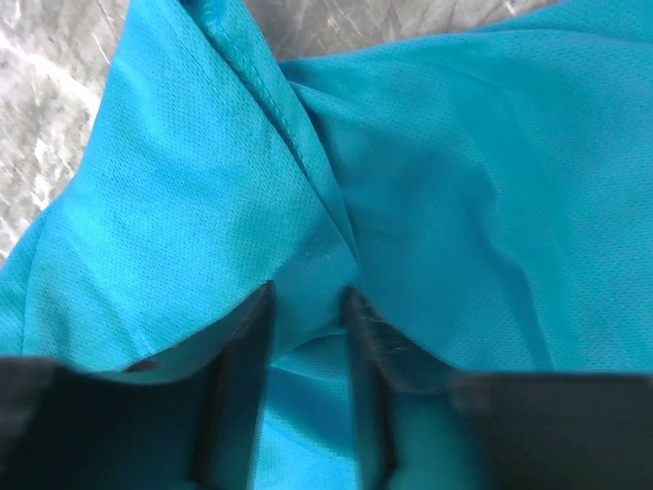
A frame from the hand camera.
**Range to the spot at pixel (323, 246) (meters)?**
The spot at pixel (323, 246) sits about 0.138 meters away.

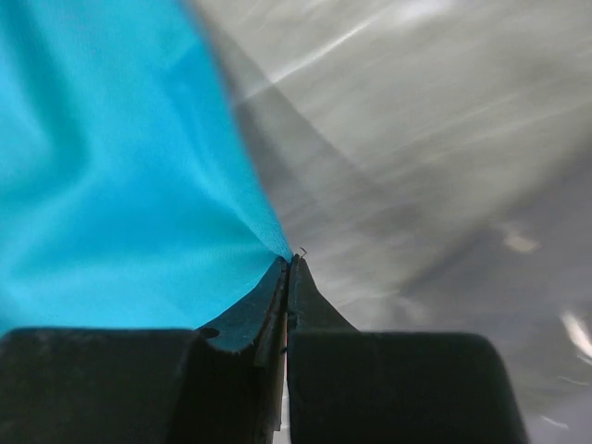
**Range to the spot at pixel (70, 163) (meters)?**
The spot at pixel (70, 163) sits about 0.184 meters away.

